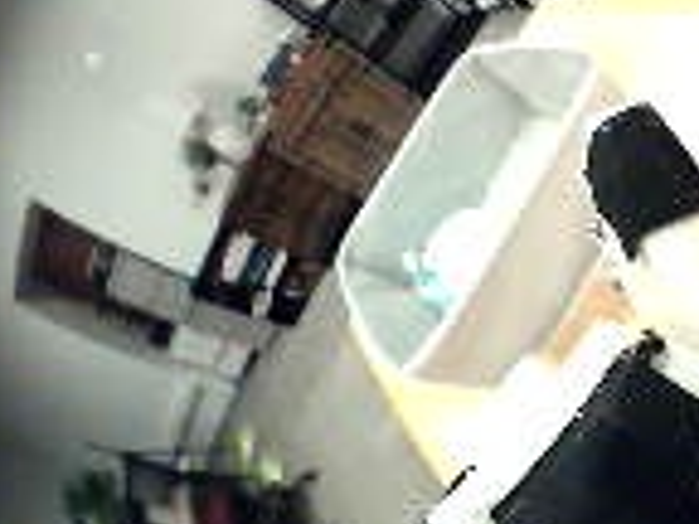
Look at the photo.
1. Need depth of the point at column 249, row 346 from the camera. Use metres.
3.194
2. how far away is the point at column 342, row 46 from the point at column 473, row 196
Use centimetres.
190.4
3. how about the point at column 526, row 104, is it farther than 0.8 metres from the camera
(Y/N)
N
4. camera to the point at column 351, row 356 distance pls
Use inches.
84.4
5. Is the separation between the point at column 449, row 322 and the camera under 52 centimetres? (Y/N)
Y
